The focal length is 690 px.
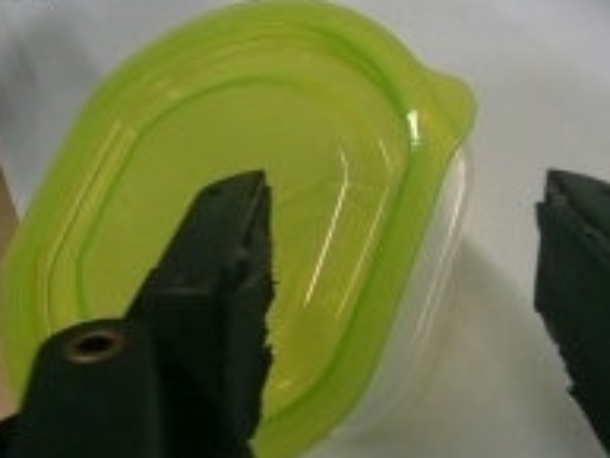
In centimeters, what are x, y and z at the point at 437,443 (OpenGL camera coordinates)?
(3.2, -5.1, -16.4)

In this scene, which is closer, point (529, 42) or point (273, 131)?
point (273, 131)

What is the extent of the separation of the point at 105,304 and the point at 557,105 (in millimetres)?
124

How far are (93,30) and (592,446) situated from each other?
0.256 metres

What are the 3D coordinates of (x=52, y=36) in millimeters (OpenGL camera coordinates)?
(-115, 88, -316)

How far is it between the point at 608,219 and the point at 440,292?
94 mm

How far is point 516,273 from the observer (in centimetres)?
16.9

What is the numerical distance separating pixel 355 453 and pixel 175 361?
0.109 metres

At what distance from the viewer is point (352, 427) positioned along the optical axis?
176mm

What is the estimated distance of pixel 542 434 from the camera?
0.153 meters

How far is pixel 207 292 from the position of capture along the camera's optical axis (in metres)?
0.075

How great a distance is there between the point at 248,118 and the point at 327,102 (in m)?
0.020

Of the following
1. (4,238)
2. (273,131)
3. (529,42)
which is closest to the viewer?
(273,131)

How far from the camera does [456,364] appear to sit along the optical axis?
16.8 centimetres

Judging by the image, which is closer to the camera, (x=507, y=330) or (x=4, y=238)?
(x=507, y=330)

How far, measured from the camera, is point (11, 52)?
0.328m

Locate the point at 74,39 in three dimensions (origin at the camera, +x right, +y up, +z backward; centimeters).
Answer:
(-10.2, 8.4, -30.6)

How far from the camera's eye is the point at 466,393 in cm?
16.5

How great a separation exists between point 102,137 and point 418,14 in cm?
10.7

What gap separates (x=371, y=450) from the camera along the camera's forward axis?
6.76 inches

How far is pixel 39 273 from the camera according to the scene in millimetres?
160

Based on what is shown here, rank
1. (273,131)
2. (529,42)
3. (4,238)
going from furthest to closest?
1. (4,238)
2. (529,42)
3. (273,131)

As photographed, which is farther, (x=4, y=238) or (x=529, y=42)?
(x=4, y=238)
